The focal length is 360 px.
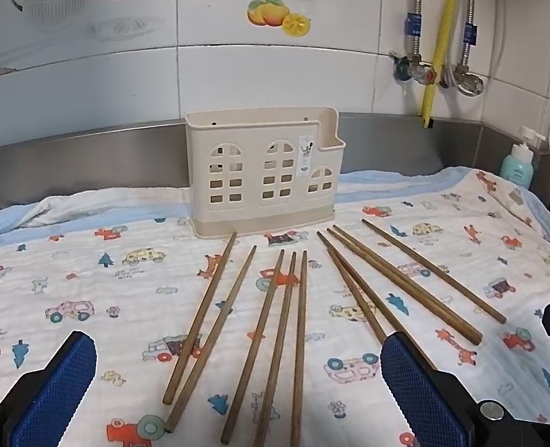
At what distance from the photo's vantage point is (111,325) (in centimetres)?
29.4

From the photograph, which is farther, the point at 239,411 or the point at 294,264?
the point at 294,264

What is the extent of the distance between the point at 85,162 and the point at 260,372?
0.370m

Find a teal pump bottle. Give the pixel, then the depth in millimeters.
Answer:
[516,162], 560 millimeters

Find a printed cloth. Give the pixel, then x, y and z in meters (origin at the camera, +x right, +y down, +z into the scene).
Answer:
(96, 288), at (-0.186, 0.068, 0.334)

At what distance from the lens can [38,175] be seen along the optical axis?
42.3 centimetres

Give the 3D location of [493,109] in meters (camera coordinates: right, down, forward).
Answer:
(0.498, -0.258, 0.663)

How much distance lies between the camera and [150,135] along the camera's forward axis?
1.511ft

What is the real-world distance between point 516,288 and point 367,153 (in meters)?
0.343

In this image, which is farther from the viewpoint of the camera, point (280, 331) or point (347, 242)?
point (347, 242)

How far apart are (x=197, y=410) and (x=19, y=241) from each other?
0.345m

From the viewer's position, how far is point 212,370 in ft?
0.881

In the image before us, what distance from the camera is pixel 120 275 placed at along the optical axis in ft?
1.171

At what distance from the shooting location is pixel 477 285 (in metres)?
0.381

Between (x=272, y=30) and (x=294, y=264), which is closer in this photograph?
(x=294, y=264)

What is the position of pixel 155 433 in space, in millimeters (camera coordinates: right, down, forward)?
(-82, 151, 212)

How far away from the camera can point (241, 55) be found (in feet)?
1.560

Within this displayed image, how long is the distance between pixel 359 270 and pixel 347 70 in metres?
0.340

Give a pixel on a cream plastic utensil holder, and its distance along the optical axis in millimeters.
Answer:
[264,174], 409 millimeters

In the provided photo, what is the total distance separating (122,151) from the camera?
456 mm
